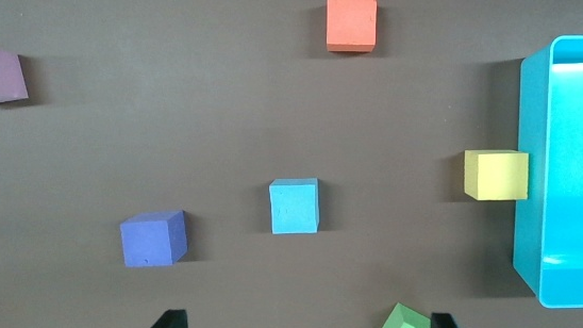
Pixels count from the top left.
If the gripper pushed the blue block near (x=293, y=196) sideways away from itself, which way would the blue block near (x=293, y=196) slide, right or left, from the camera's view?
A) right B) left
B)
Could a small rightward step, from the camera's view, help line the gripper up with the blue block near (x=293, y=196)?
A) yes B) no
B)
